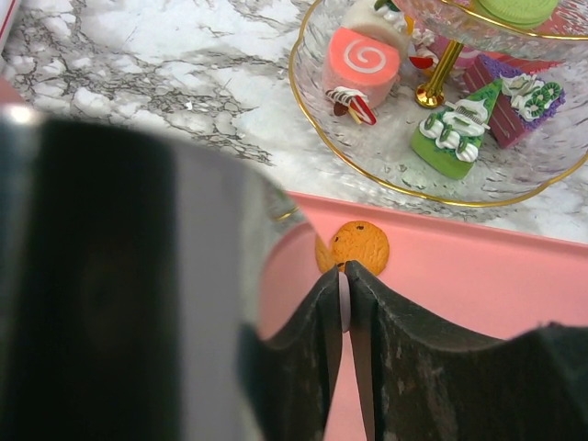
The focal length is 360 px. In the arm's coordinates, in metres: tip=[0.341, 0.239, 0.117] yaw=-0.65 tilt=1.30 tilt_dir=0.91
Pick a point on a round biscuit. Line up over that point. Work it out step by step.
Round biscuit: pixel (360, 246)
Going straight down, the gripper lands at: (285, 315)
Gap right in the picture ≈ 0.052 m
Gap up in the picture ≈ 0.044 m
Picture right, in the arm's axes = (cos(yaw), sin(yaw)) = (cos(-0.65), sin(-0.65)) = (0.796, -0.605)
Picture up, in the arm's axes = (-sin(yaw), cos(yaw)) = (0.605, 0.796)
Move = gap right × picture right + gap up × picture up = 0.052 × (0.796, -0.605) + 0.044 × (0.605, 0.796) = (0.068, 0.004) m
New position = tip + move = (0.341, 0.239) + (0.068, 0.004) = (0.409, 0.243) m
Length of the move = √(0.068² + 0.004²) = 0.068 m
Already lined up (within 0.02 m)? 0.068 ≥ 0.02, so no
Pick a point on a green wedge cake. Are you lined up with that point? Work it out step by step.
Green wedge cake: pixel (450, 138)
Going straight down, the gripper lands at: (285, 315)
Gap right in the picture ≈ 0.114 m
Gap up in the picture ≈ 0.109 m
Picture right, in the arm's axes = (cos(yaw), sin(yaw)) = (cos(-0.65), sin(-0.65)) = (0.796, -0.605)
Picture up, in the arm's axes = (-sin(yaw), cos(yaw)) = (0.605, 0.796)
Move = gap right × picture right + gap up × picture up = 0.114 × (0.796, -0.605) + 0.109 × (0.605, 0.796) = (0.157, 0.018) m
New position = tip + move = (0.341, 0.239) + (0.157, 0.018) = (0.498, 0.257) m
Length of the move = √(0.157² + 0.018²) = 0.158 m
Lined up (within 0.02 m)? 0.158 ≥ 0.02, so no
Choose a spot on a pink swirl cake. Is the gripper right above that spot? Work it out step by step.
Pink swirl cake: pixel (363, 64)
Going straight down, the gripper lands at: (285, 315)
Gap right in the picture ≈ 0.060 m
Gap up in the picture ≈ 0.179 m
Picture right, in the arm's axes = (cos(yaw), sin(yaw)) = (cos(-0.65), sin(-0.65)) = (0.796, -0.605)
Picture up, in the arm's axes = (-sin(yaw), cos(yaw)) = (0.605, 0.796)
Move = gap right × picture right + gap up × picture up = 0.060 × (0.796, -0.605) + 0.179 × (0.605, 0.796) = (0.156, 0.106) m
New position = tip + move = (0.341, 0.239) + (0.156, 0.106) = (0.497, 0.345) m
Length of the move = √(0.156² + 0.106²) = 0.189 m
Lined up (within 0.02 m)? 0.189 ≥ 0.02, so no
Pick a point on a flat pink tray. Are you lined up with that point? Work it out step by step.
Flat pink tray: pixel (478, 276)
Going straight down, the gripper lands at: (285, 315)
Gap right in the picture ≈ 0.135 m
Gap up in the picture ≈ 0.024 m
Picture right, in the arm's axes = (cos(yaw), sin(yaw)) = (cos(-0.65), sin(-0.65)) = (0.796, -0.605)
Picture up, in the arm's axes = (-sin(yaw), cos(yaw)) = (0.605, 0.796)
Move = gap right × picture right + gap up × picture up = 0.135 × (0.796, -0.605) + 0.024 × (0.605, 0.796) = (0.122, -0.063) m
New position = tip + move = (0.341, 0.239) + (0.122, -0.063) = (0.463, 0.176) m
Length of the move = √(0.122² + (-0.063)²) = 0.137 m
Lined up (within 0.02 m)? 0.137 ≥ 0.02, so no
